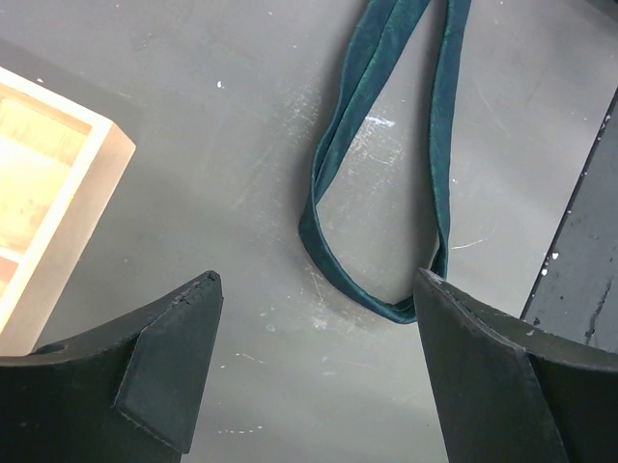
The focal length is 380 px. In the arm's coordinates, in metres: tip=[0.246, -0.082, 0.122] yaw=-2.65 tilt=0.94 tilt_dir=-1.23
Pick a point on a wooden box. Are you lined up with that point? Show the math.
Wooden box: pixel (65, 154)
Spot straight below the gripper: (287, 269)
Offset right in the image ~ -0.137 m
Offset up in the image ~ 0.072 m
Image right, in the arm's axes = (cos(yaw), sin(yaw)) = (cos(-2.65), sin(-2.65)) = (-0.882, -0.472)
Image up, in the arm's axes = (-sin(yaw), cos(yaw)) = (0.472, -0.882)
Move = offset right * image right + offset up * image up = -0.137 * (-0.882, -0.472) + 0.072 * (0.472, -0.882) = (0.155, 0.001) m
Target = tip + move = (0.246, -0.082) + (0.155, 0.001) = (0.401, -0.081) m
Length of the move = sqrt(0.155**2 + 0.001**2) = 0.155 m
Lined up (within 0.02 m)? 0.155 >= 0.02, so no
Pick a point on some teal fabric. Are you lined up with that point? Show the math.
Teal fabric: pixel (384, 28)
Spot straight below the gripper: (287, 269)
Offset right in the image ~ 0.069 m
Offset up in the image ~ 0.174 m
Image right, in the arm's axes = (cos(yaw), sin(yaw)) = (cos(-2.65), sin(-2.65)) = (-0.882, -0.472)
Image up, in the arm's axes = (-sin(yaw), cos(yaw)) = (0.472, -0.882)
Move = offset right * image right + offset up * image up = 0.069 * (-0.882, -0.472) + 0.174 * (0.472, -0.882) = (0.021, -0.186) m
Target = tip + move = (0.246, -0.082) + (0.021, -0.186) = (0.267, -0.268) m
Length of the move = sqrt(0.021**2 + (-0.186)**2) = 0.187 m
Lined up (within 0.02 m)? 0.187 >= 0.02, so no
